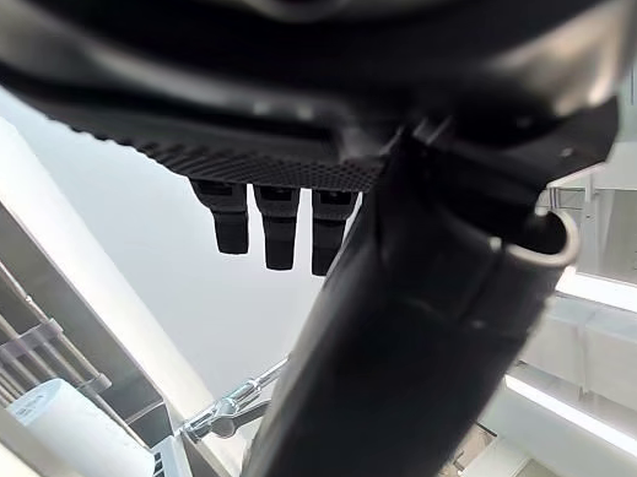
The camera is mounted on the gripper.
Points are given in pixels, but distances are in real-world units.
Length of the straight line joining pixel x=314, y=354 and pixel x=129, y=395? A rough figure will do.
They're about 24 inches apart.
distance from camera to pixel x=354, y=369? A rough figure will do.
2 inches or so.
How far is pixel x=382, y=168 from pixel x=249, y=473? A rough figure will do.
I get 3 inches.
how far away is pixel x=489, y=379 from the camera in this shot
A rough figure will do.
Roughly 2 inches.
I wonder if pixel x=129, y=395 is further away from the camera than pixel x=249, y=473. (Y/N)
Y
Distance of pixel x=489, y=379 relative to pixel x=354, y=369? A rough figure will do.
1 inch or so.
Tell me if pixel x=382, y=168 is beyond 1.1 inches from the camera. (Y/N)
Y
